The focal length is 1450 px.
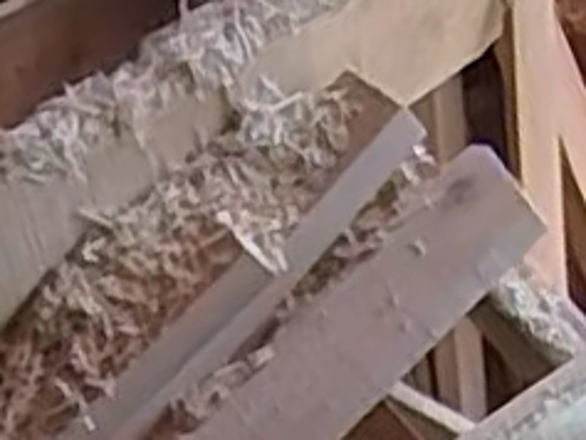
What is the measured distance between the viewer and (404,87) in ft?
3.496

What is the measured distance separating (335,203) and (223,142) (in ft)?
0.268

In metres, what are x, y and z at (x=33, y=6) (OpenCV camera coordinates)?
(-0.203, -0.167, 1.171)

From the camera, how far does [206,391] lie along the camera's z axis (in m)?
0.915

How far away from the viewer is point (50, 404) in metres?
0.887

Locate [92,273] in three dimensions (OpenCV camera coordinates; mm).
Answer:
(-123, 33, 903)

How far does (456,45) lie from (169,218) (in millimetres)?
282

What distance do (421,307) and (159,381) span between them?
17.2cm

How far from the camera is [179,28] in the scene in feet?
3.114

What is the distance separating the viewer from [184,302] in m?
0.886

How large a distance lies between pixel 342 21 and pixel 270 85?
0.233 ft

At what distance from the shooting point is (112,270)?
2.964 ft

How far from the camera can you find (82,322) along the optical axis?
897 mm

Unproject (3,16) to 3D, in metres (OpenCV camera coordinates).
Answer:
(-0.224, -0.157, 1.159)

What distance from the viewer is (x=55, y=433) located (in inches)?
34.84

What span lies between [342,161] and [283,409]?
0.528 ft

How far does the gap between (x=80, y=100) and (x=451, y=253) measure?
0.249 m

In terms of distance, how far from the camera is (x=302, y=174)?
0.932 metres
